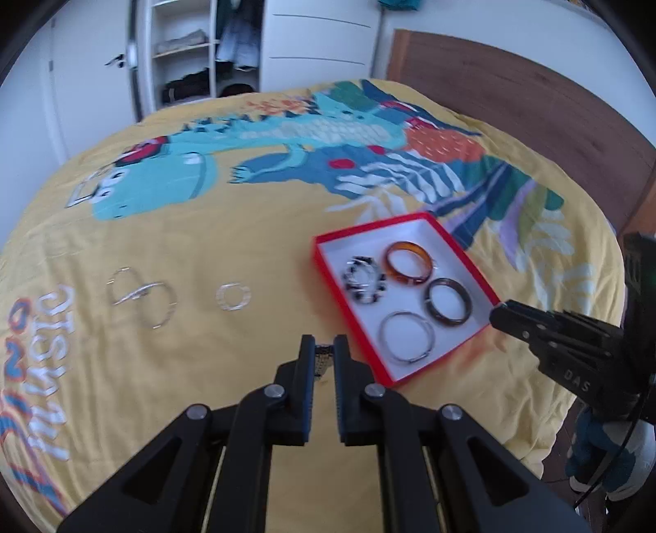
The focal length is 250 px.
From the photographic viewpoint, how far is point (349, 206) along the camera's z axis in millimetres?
404

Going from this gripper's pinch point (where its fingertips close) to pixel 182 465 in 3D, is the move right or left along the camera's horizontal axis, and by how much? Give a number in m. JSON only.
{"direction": "left", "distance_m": 0.037}

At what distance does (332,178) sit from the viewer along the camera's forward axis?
47.1 cm

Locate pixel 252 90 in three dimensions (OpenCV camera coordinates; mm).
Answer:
(-535, -1378, 1438)

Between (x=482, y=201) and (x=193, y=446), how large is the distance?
2.053ft

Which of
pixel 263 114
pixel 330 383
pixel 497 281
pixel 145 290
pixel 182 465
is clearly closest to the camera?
pixel 182 465

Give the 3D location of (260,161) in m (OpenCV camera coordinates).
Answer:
(-0.140, -0.251, 0.498)

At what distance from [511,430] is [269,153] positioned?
677mm

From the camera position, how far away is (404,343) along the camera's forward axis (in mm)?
281

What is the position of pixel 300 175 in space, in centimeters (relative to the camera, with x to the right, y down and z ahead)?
(-4.9, -20.0, 46.9)

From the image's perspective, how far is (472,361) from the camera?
26.7cm

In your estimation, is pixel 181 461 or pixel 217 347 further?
pixel 217 347

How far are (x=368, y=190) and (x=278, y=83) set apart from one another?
127.7cm

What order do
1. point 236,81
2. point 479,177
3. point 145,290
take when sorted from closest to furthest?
1. point 145,290
2. point 479,177
3. point 236,81

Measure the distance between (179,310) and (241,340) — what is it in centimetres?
9.3

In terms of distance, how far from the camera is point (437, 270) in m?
0.35

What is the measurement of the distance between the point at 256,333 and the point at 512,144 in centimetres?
80.8

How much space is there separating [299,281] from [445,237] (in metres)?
0.24

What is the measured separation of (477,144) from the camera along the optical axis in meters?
0.53

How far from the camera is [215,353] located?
0.25 metres

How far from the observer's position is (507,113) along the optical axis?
63.6cm

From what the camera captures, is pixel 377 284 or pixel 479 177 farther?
pixel 479 177

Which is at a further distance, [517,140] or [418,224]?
[517,140]

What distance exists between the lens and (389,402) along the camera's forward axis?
0.238 feet

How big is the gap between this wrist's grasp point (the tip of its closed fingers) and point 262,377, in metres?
0.14

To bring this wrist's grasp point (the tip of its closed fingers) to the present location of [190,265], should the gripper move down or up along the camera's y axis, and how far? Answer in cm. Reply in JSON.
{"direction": "up", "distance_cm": 4.9}

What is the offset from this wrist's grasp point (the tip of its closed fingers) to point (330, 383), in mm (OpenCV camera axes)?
(6, 76, 113)
